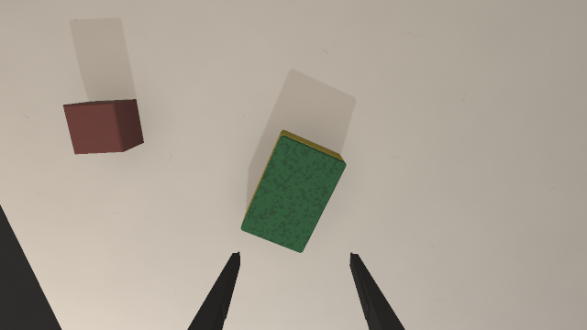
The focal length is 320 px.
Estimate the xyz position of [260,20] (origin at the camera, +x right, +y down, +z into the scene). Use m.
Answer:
(-0.028, -0.120, 0.262)

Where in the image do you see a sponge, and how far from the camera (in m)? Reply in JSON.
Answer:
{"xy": [293, 192], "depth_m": 0.268}

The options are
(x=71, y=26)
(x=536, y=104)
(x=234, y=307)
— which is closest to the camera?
(x=71, y=26)

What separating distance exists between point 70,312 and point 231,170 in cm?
23.9

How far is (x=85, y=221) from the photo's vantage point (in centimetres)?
30.9

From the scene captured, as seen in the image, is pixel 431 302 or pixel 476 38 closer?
pixel 476 38

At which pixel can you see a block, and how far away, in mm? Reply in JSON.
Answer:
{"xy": [104, 126], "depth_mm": 245}

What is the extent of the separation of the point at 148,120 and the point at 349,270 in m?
0.245

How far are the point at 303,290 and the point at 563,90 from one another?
0.308 m

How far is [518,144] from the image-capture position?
0.962 ft

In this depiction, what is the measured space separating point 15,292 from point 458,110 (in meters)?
0.720

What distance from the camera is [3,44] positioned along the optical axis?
0.265 metres

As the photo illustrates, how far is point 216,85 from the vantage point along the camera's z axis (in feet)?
0.905

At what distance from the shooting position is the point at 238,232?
314mm

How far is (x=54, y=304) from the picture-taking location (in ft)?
1.098

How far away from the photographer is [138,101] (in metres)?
0.279

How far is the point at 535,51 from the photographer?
10.68 inches

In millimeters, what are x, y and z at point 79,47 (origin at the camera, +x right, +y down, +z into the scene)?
(-181, -99, 266)

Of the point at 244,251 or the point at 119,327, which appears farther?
the point at 119,327
